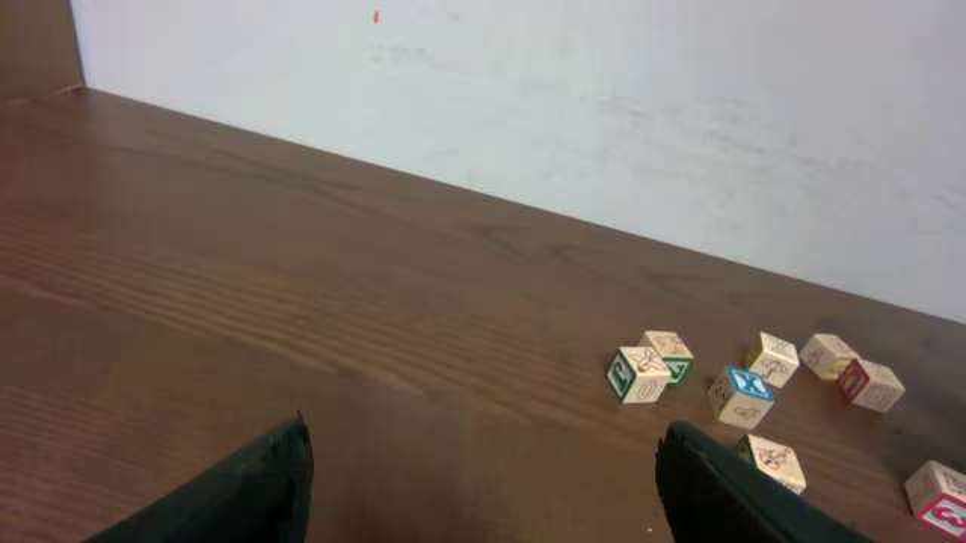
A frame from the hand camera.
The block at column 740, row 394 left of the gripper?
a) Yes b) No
b
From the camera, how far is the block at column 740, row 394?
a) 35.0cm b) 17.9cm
a
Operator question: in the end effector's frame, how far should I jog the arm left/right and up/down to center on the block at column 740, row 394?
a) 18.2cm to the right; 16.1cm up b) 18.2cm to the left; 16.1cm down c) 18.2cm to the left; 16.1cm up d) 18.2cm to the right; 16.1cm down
d
